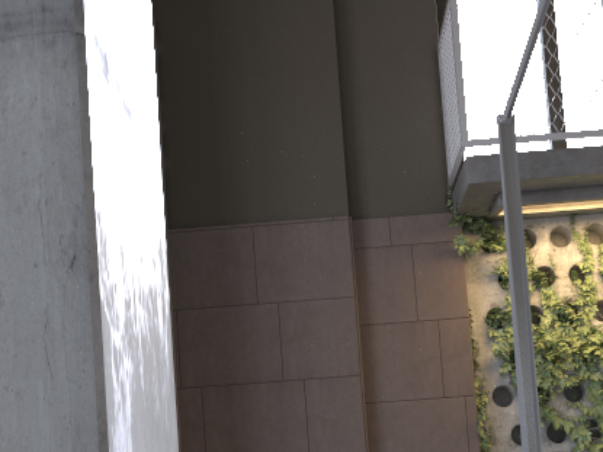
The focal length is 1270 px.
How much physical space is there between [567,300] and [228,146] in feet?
7.89

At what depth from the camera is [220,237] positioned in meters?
8.21

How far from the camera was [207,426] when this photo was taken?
7.93 meters

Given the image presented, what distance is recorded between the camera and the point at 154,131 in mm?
1551

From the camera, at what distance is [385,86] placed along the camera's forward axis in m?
8.56

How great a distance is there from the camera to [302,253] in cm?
817

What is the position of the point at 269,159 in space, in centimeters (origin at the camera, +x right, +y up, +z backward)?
(-21, 42, -834)

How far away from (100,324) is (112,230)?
13 centimetres

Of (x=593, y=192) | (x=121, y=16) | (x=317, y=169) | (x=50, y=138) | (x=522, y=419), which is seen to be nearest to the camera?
(x=50, y=138)

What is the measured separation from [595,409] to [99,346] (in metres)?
7.45

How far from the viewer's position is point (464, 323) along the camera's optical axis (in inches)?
322

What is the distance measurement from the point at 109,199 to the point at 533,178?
6514 mm

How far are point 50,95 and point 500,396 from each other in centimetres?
755

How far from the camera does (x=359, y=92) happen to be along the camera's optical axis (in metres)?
8.55

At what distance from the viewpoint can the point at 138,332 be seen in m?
1.26

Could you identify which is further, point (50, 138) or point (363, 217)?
point (363, 217)

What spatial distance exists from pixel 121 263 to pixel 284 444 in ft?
22.4

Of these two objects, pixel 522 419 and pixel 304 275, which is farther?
pixel 304 275

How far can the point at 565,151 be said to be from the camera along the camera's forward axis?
24.7 feet

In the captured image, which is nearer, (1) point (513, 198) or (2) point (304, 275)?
(1) point (513, 198)

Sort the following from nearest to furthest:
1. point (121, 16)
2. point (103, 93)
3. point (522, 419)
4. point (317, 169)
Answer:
point (103, 93) < point (121, 16) < point (522, 419) < point (317, 169)

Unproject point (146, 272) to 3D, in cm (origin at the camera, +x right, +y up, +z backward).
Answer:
(-16, -5, -136)

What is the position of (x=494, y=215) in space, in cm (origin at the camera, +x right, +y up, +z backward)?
(121, 6, -813)
